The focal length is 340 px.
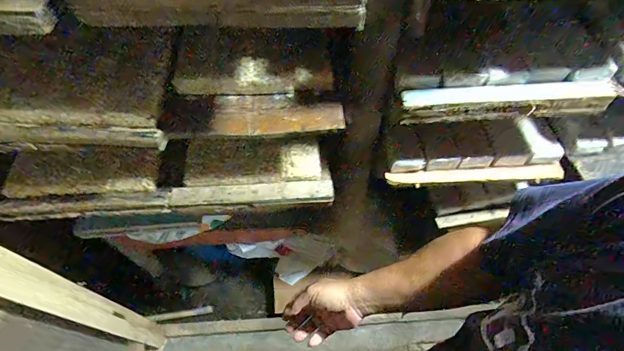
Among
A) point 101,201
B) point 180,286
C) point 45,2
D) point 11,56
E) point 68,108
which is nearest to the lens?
point 45,2

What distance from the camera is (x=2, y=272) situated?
0.532m

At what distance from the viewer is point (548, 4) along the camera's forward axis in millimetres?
403

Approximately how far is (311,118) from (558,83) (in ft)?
1.320

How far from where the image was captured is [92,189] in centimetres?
66.9

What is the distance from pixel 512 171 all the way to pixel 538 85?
214 mm

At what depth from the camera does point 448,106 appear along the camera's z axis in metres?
0.536

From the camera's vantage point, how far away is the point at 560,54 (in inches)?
19.64

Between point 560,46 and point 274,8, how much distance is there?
41.6cm

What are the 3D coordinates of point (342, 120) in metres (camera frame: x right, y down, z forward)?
(0.049, -0.090, 0.555)

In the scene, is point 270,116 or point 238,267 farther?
point 238,267

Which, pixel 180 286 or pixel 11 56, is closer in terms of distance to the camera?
pixel 11 56

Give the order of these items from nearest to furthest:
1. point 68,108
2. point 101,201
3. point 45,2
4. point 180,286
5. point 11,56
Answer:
point 45,2, point 11,56, point 68,108, point 101,201, point 180,286

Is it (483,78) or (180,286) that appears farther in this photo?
(180,286)

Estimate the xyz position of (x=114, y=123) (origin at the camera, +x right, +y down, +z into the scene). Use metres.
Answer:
(-0.353, -0.092, 0.606)

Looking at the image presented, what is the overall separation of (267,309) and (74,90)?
38.38 inches

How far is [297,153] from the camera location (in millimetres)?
674

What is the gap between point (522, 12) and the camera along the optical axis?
1.358ft

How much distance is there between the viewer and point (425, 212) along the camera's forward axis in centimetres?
87.0

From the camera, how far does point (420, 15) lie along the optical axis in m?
0.433

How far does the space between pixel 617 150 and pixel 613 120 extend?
2.70 inches

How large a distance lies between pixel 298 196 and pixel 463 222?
447mm

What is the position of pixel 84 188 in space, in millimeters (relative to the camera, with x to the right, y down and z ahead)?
(-444, 25, 659)
